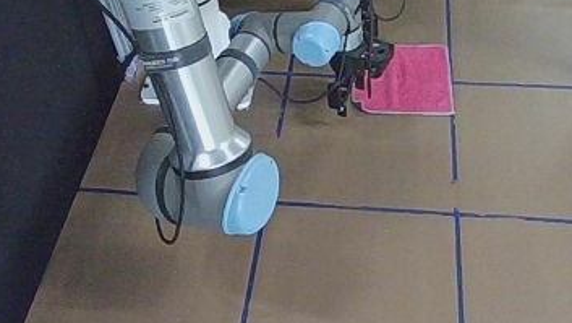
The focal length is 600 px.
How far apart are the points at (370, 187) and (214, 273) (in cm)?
36.9
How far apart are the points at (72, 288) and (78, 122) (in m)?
0.512
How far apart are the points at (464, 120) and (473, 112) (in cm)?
3.6
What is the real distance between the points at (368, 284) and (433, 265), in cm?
13.6
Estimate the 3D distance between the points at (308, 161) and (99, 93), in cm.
62.6
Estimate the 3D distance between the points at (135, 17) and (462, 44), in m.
1.042
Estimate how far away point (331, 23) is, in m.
1.059
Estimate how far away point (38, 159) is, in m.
1.271
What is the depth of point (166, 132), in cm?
92.9
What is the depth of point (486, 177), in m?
1.291
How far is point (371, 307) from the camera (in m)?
1.113
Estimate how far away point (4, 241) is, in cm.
116.6
